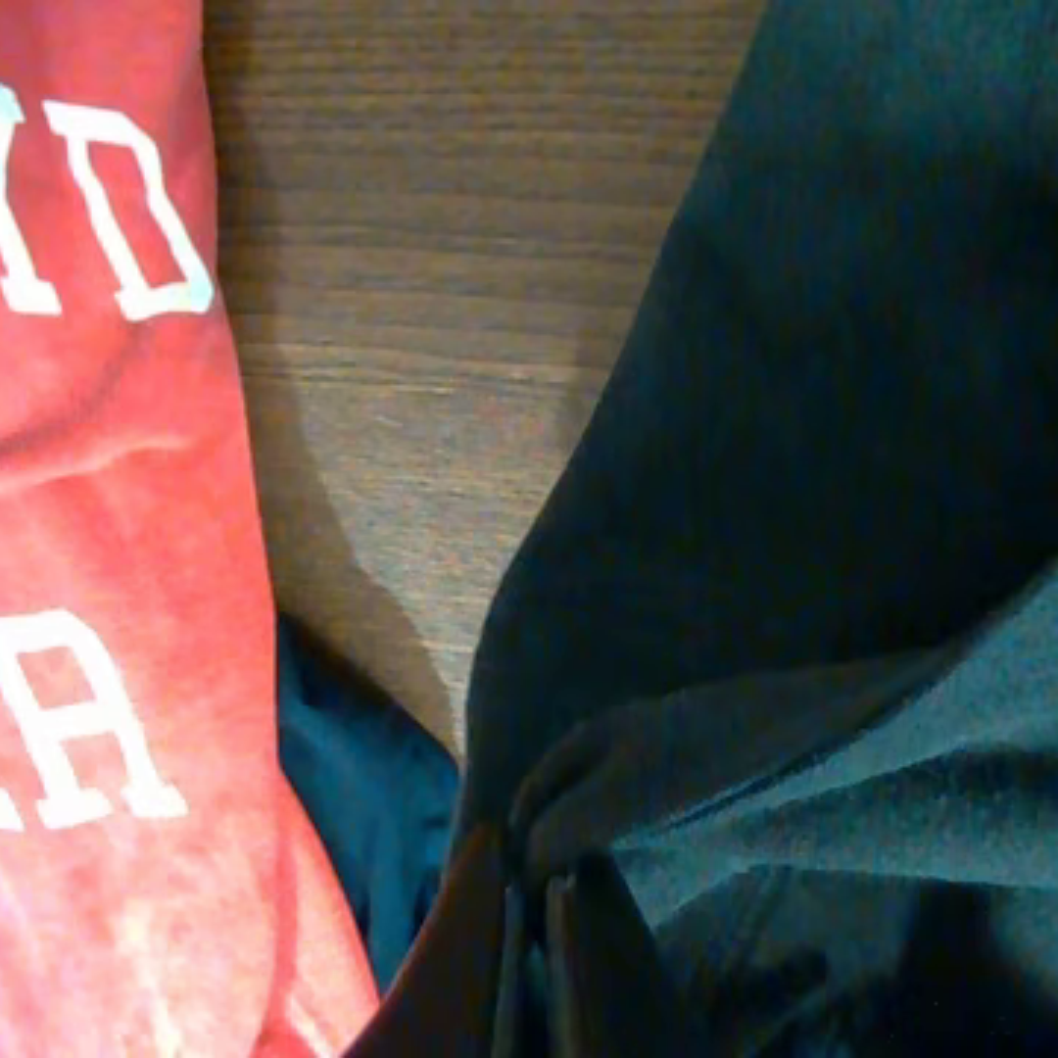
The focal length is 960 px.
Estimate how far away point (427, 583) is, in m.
0.202
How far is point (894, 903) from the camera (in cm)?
19.7
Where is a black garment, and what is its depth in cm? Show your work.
Position in the image: (371, 768)
Opposite edges: (309, 812), (444, 753)
Span in the image = √((444 − 309)² + (812 − 753)²) = 147 px
True span ≈ 3.2 cm
Depth = focal length × true span / span in the image = 960 × 3.2 / 147 = 20.9 cm
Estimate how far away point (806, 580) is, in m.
0.176
